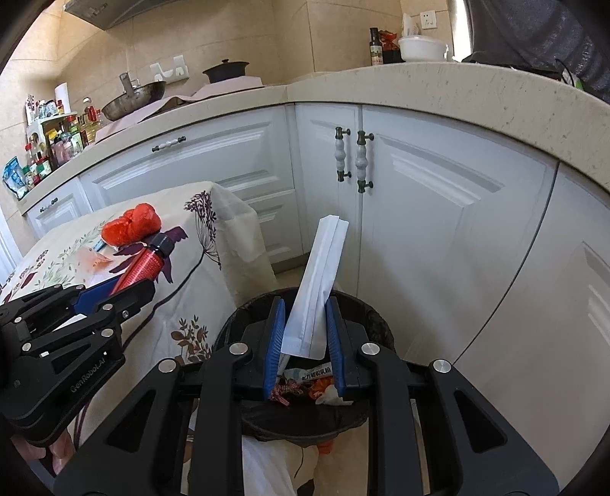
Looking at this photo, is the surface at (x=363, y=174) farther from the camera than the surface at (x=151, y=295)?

Yes

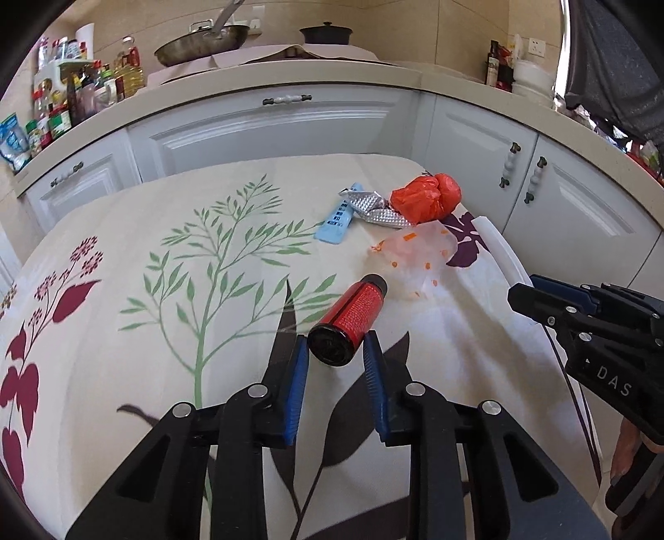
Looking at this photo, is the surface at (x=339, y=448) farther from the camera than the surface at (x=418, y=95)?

No

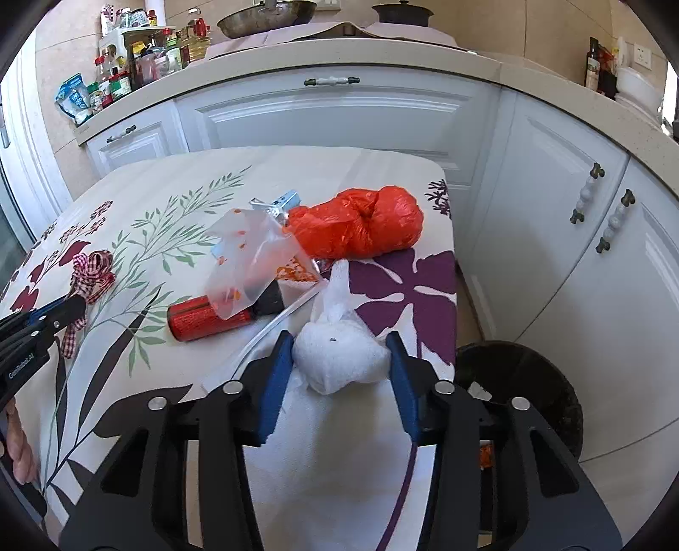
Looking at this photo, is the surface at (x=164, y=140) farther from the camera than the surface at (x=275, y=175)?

Yes

